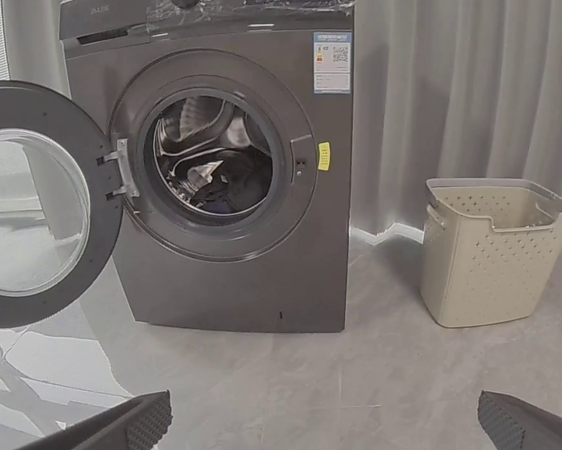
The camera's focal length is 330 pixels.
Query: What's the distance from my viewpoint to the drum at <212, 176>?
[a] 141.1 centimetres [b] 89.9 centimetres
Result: b
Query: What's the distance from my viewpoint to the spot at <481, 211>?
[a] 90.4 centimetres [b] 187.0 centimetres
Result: a
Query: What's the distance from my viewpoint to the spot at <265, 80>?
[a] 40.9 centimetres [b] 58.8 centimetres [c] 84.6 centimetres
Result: b
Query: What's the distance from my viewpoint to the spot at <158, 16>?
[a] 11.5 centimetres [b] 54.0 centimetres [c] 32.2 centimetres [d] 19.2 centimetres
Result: b
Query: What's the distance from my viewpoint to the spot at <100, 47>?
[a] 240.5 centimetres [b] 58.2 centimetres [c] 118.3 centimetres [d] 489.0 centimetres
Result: b
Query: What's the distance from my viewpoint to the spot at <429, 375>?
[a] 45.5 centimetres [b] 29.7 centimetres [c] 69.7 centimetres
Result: c
